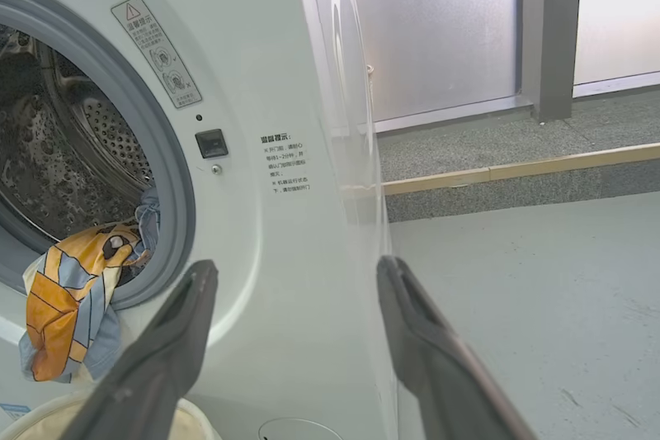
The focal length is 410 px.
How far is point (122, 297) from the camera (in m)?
0.448
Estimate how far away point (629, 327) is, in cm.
64.9
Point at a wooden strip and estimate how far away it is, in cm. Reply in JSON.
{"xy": [641, 149], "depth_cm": 88.0}
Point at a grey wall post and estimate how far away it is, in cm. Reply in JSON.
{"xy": [549, 87], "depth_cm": 107.2}
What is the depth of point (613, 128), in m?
0.974
